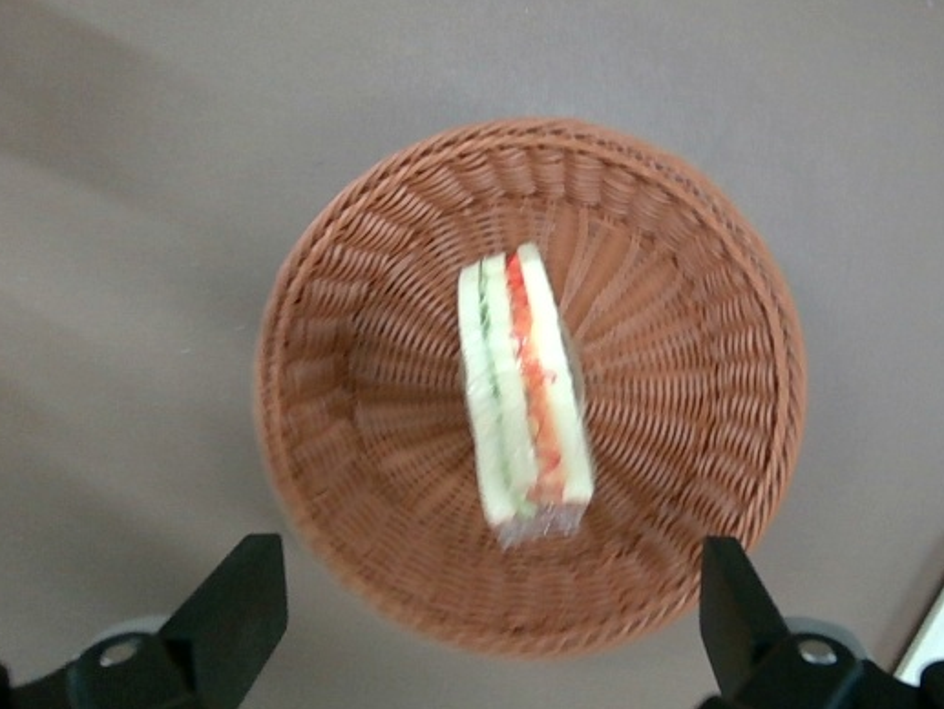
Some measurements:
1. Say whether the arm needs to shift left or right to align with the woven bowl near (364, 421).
left
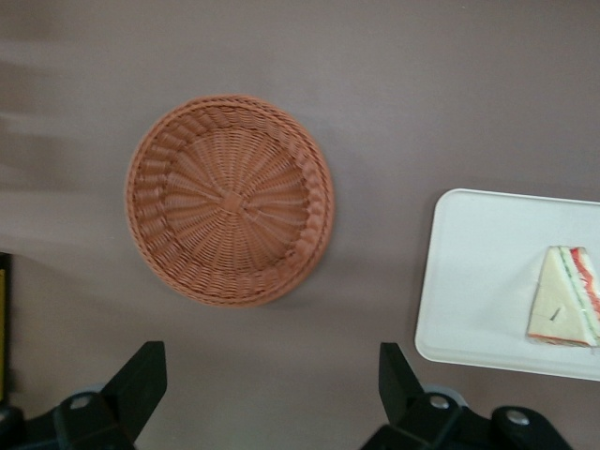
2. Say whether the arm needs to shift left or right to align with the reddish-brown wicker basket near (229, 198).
left
